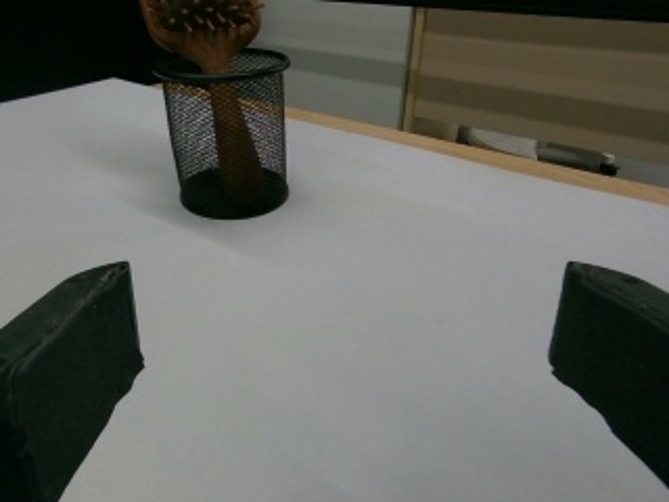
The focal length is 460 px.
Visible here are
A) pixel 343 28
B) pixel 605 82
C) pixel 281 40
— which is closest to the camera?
pixel 605 82

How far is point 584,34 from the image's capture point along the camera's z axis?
1195 millimetres

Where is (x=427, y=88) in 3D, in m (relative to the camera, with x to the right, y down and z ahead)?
(0.295, -0.519, 1.477)

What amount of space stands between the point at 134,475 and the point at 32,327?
0.122 metres

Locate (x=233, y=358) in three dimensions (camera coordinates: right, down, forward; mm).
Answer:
(-47, 50, 206)

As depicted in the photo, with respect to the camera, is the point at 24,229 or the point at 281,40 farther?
the point at 281,40

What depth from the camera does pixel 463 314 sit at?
24.1 centimetres

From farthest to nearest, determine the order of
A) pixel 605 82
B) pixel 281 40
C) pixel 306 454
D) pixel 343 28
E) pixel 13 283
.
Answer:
pixel 281 40, pixel 343 28, pixel 605 82, pixel 13 283, pixel 306 454

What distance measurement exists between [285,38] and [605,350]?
171.8 cm

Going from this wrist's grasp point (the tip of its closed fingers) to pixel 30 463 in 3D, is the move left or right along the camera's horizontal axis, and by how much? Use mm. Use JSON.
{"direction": "left", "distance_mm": 39}

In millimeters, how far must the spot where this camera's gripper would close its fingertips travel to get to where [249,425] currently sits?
95

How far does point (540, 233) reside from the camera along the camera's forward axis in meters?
0.319

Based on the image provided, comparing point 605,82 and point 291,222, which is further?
point 605,82

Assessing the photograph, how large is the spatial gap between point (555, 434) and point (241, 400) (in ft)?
0.412

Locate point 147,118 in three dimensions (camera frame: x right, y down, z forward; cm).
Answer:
(-21.2, -15.0, 49.8)

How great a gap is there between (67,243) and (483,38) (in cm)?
134.1

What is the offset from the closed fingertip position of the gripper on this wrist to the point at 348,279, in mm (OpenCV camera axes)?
(7, 8, 150)

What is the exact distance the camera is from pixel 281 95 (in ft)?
0.983

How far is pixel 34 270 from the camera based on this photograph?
25.2 cm

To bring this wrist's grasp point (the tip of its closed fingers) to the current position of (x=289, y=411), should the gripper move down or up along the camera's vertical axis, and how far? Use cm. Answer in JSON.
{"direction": "down", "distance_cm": 5.7}

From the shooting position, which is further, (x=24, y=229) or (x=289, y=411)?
(x=24, y=229)

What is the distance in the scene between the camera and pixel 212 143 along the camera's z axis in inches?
11.33

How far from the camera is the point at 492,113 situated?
141.3 cm

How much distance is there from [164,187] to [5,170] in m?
0.147

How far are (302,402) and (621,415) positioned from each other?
129 mm

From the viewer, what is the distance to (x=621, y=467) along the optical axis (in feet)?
0.568

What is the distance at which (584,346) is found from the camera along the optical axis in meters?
0.089
